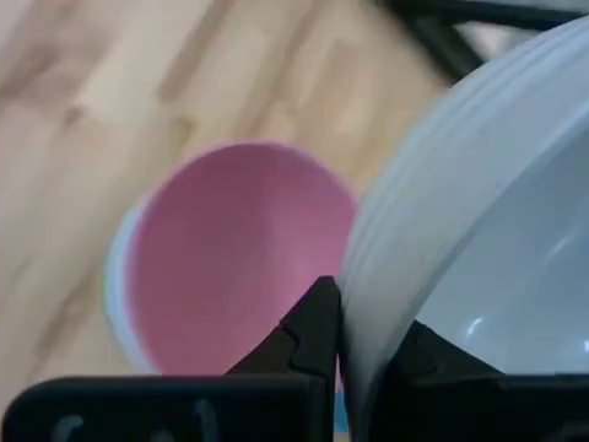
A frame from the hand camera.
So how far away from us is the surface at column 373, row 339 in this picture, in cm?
approx. 7.1 cm
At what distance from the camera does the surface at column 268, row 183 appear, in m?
approx. 0.252 m
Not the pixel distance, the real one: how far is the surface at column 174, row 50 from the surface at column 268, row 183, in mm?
approx. 196 mm
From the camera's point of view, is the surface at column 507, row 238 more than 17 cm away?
nope
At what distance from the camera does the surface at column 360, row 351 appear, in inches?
approx. 3.0 in
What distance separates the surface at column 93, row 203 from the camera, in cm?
approx. 31.5 cm
